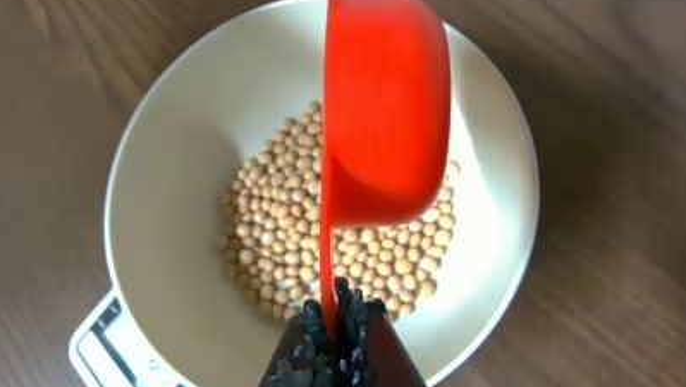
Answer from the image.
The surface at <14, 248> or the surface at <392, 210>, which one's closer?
the surface at <392, 210>

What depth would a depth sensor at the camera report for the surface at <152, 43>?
roughly 37.2cm

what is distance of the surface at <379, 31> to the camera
roughly 10.8cm

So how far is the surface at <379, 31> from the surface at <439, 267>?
roughly 16.2cm

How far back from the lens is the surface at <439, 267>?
roughly 25.2cm

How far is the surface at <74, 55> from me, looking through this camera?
roughly 38.3cm

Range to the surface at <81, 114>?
roughly 36.7cm

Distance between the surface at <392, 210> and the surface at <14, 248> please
roughly 32.4cm

